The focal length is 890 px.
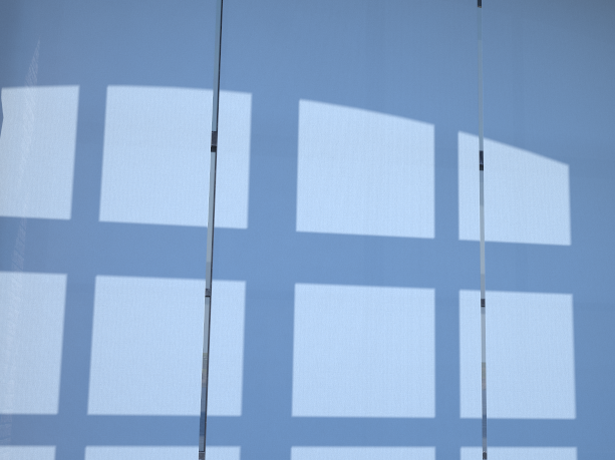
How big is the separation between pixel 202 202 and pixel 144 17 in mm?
943

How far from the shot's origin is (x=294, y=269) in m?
4.22

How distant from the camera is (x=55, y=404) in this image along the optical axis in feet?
12.9

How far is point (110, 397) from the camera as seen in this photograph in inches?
157

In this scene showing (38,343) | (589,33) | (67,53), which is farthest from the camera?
(589,33)

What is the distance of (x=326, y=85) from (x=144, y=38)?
0.90 metres

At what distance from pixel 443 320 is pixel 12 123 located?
7.26ft

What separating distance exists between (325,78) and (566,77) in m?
1.29

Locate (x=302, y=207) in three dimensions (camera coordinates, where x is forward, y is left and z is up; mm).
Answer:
(4280, 23, 105)

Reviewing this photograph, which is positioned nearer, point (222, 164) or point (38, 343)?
point (38, 343)

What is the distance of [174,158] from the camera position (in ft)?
13.9

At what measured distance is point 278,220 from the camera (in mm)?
4248

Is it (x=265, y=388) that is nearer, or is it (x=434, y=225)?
(x=265, y=388)

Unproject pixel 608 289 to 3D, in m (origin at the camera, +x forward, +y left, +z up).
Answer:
(4.46, -1.53, -0.30)

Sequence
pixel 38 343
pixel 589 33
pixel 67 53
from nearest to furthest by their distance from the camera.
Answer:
pixel 38 343 → pixel 67 53 → pixel 589 33

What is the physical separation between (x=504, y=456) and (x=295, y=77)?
6.90ft

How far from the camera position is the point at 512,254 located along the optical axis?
441 cm

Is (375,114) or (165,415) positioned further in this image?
(375,114)

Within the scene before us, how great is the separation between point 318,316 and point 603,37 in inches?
85.3

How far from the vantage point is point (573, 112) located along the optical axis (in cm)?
461

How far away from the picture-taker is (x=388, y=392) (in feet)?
13.7

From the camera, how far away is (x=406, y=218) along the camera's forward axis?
435cm

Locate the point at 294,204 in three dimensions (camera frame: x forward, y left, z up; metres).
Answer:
(4.27, 0.06, 0.12)
